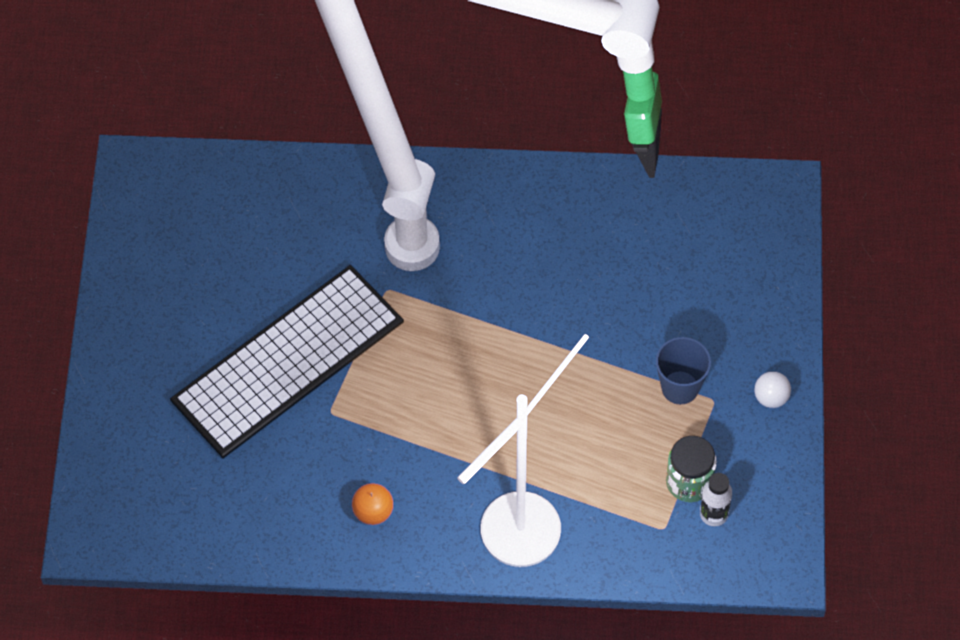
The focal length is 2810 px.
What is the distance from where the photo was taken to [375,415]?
14.052 ft

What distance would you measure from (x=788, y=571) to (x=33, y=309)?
162.0 centimetres

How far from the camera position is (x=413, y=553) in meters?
4.175

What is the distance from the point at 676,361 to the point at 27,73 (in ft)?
5.401

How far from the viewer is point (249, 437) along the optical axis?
426.0cm

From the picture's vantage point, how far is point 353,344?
432.2 centimetres

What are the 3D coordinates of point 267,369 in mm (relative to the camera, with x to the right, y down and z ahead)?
(-326, 76, 4303)

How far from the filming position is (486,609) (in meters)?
4.802

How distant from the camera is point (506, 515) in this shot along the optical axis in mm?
4187

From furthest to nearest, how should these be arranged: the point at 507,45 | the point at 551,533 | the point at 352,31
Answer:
the point at 507,45 → the point at 551,533 → the point at 352,31

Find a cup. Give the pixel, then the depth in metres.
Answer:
(682, 369), 4.304 metres

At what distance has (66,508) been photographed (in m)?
4.215

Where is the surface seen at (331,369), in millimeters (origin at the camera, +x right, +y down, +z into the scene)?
(-228, 76, 4305)

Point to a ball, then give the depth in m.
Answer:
(772, 389), 4.240 m

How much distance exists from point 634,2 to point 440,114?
1494 millimetres

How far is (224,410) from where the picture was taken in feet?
14.011

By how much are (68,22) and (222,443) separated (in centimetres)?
142.4

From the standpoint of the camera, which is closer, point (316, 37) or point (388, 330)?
point (388, 330)

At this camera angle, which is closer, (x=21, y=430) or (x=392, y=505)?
(x=392, y=505)
